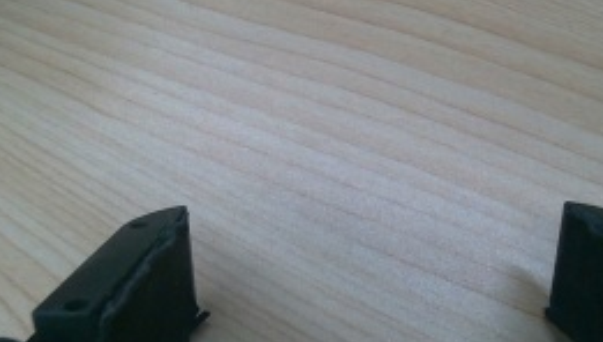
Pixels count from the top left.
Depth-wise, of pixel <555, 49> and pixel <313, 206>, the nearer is pixel <313, 206>.
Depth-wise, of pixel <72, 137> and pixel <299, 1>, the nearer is pixel <72, 137>.
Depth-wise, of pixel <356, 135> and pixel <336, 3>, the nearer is pixel <356, 135>.
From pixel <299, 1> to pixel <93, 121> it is 6.8 cm.
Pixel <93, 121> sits 13.2 cm from the camera.
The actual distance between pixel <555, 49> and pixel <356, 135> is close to 6.3 cm.
